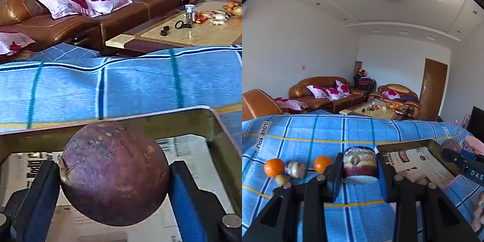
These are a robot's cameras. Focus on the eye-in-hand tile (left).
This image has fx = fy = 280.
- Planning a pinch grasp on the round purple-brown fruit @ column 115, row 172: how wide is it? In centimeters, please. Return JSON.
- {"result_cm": 4.7}
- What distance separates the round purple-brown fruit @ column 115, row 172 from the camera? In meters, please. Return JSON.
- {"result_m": 0.101}
